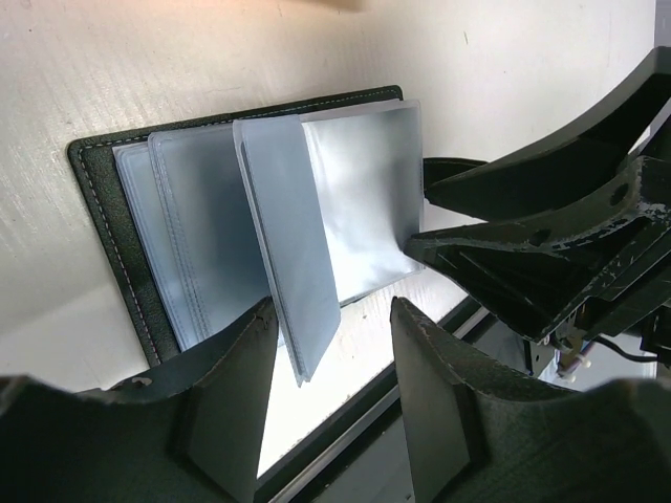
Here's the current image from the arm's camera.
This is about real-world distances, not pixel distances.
The distance separating pixel x=517, y=328 and pixel x=380, y=212 is roughly 9 cm.
In this image, the depth of pixel x=517, y=328 is roughly 20 cm.
Between pixel x=359, y=434 and pixel x=62, y=256, the nearer to the camera turns out to be pixel x=62, y=256.
